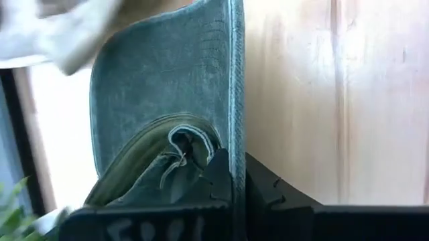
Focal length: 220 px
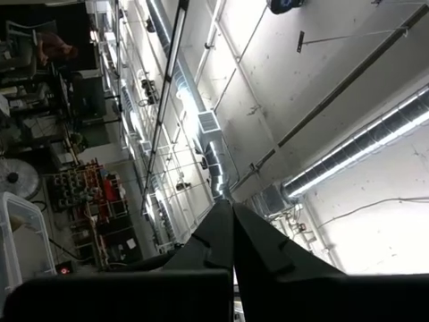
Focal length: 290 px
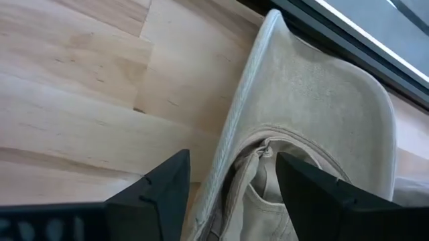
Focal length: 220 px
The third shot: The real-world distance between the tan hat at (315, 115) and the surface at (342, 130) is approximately 0.9 inches.
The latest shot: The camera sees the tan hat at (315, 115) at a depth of 6.7 inches.
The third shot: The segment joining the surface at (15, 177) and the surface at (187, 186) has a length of 3.8 inches.
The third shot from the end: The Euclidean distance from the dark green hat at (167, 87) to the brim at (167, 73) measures 0.4 inches.
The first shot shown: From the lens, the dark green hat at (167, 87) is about 6.6 inches away.
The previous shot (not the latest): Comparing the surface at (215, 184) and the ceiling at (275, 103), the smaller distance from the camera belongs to the ceiling at (275, 103).
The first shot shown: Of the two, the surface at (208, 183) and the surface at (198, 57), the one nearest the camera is the surface at (208, 183).
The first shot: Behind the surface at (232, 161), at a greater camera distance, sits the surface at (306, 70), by 3.3 inches.
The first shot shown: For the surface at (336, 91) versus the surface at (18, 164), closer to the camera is the surface at (336, 91).
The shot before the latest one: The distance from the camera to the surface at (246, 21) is 119.6 inches.
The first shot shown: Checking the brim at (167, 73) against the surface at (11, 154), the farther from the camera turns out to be the surface at (11, 154).
